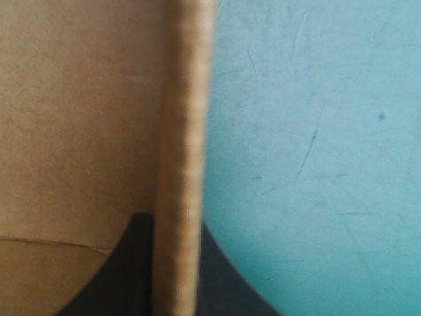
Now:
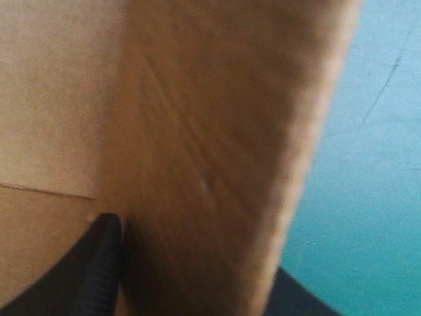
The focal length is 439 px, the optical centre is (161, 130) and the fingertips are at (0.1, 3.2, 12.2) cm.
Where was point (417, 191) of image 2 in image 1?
[345, 232]
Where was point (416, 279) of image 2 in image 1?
[356, 307]
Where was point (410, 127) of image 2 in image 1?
[332, 181]
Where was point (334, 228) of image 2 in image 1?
[286, 264]
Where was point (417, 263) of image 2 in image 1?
[355, 291]
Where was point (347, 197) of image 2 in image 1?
[293, 238]
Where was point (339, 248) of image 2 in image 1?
[292, 282]
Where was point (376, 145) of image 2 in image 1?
[309, 196]
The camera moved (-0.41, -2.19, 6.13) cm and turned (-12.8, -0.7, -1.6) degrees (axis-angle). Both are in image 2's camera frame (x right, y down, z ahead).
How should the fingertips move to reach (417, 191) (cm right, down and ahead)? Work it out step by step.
In image 1: (345, 232)
Lens distortion: small
Corrected for the turn = (345, 232) rotated by (12.8, 0.7, 1.6) degrees = (345, 137)
Parallax in x = 345 - 417 = -72 px
Pixels from centre = 345 - 161 = 184 px
Depth = (focal length * move right - pixels from centre * move ahead) / parallax = (439 * (-0.41) - 184 * 6.13) / (-72) = (-179.99 - 1127.92) / (-72) = -1307.91 / (-72) = 18.2 cm
Right of the camera = (x - centre x) * depth / focal length = (417 - 161) * 18.2 / 439 = 10.6 cm
Down from the camera = (y - centre y) * depth / focal length = (191 - 130) * 18.2 / 439 = 2.5 cm
Offset = (right, down, depth) - fingertips = (10.6, 2.5, 18.2) - (0.1, 3.2, 12.2) = (10.5, -0.7, 6.0) cm
Between the fingers? no
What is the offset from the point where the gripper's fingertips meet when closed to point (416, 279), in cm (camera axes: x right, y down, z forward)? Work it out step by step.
In image 1: (356, 307)
Lens distortion: small
Corrected for the turn = (356, 307) rotated by (12.8, 0.7, 1.6) degrees = (347, 206)
Parallax in y = 206 - 279 = -73 px
Pixels from centre = 206 - 130 = 76 px
Depth = (focal length * move down - pixels from centre * move ahead) / parallax = (439 * (-2.19) - 76 * 6.13) / (-73) = (-961.41 - 465.88) / (-73) = -1427.29 / (-73) = 19.6 cm
Right of the camera = (x - centre x) * depth / focal length = (416 - 161) * 19.6 / 439 = 11.4 cm
Down from the camera = (y - centre y) * depth / focal length = (279 - 130) * 19.6 / 439 = 6.7 cm
Offset = (right, down, depth) - fingertips = (11.4, 6.7, 19.6) - (0.1, 3.2, 12.2) = (11.3, 3.5, 7.4) cm
Between the fingers? no
